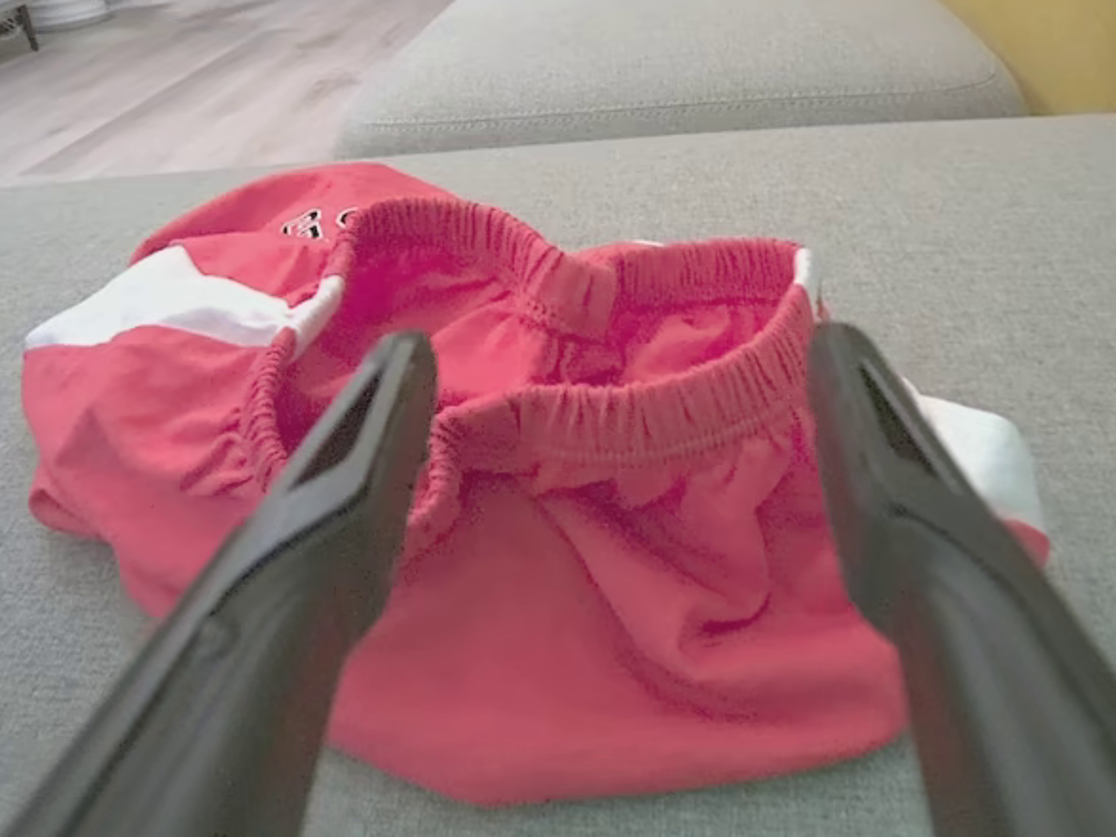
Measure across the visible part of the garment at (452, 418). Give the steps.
Physical span ≈ 13.3 cm
Edges: (436, 191), (481, 802)
Span in the image = √((481 − 436)² + (802 − 191)²) = 613 px
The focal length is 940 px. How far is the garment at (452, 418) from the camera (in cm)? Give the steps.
Distance from the camera = focal length × physical span ÷ span in the image = 940 × 13.3 ÷ 613 = 20.4 cm
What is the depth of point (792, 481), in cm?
20.4
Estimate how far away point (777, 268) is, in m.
0.235
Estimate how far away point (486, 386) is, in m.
0.201
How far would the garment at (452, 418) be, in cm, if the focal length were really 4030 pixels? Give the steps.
Distance from the camera = focal length × physical span ÷ span in the image = 4030 × 13.3 ÷ 613 = 87.4 cm
